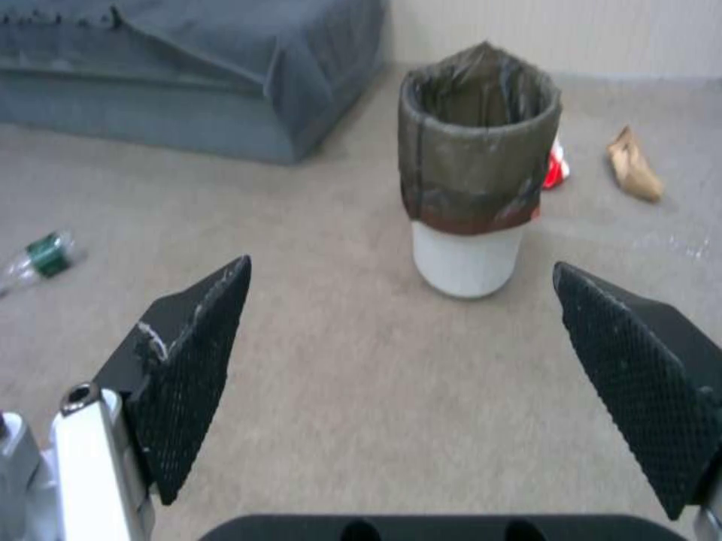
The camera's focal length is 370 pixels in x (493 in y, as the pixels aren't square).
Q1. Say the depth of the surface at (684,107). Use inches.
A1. 44.2 inches

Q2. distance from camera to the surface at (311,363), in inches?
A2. 23.8 inches

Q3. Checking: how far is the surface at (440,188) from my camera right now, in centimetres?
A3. 55.1 centimetres

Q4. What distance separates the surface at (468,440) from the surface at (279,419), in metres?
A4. 0.267 metres

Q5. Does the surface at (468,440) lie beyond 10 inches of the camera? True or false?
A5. true

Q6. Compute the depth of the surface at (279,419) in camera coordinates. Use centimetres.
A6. 54.2 centimetres

